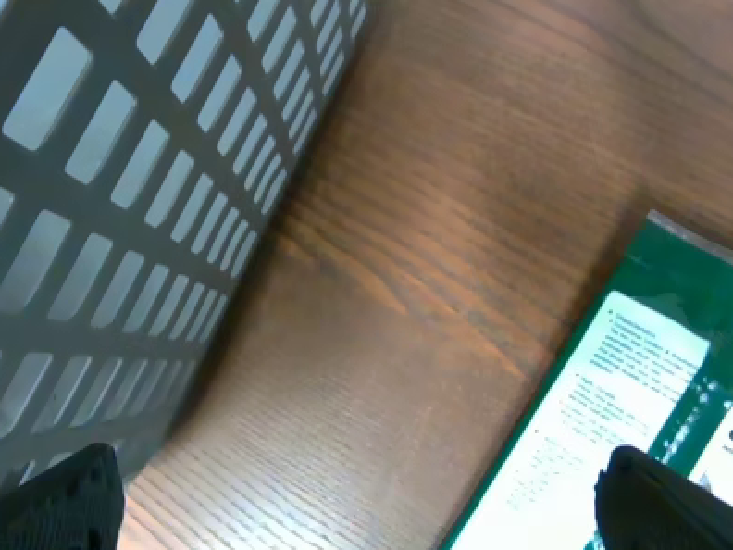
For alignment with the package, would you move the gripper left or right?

right

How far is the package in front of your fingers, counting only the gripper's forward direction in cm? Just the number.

15.9

